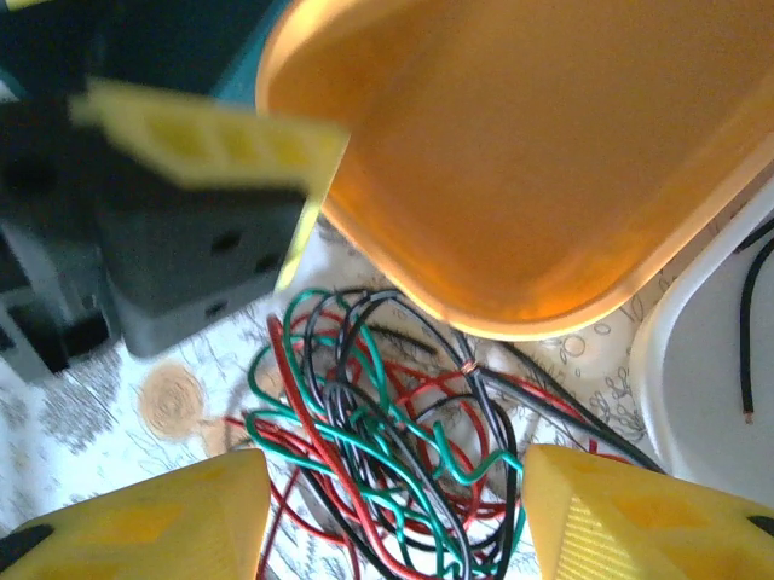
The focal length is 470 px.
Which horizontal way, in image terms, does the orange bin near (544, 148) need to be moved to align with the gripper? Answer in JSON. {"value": "left"}
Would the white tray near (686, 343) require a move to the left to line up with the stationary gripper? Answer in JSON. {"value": true}
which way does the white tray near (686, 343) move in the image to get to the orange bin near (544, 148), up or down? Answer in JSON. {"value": "up"}
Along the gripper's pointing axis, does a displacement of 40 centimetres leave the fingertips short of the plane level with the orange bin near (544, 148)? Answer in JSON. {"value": false}
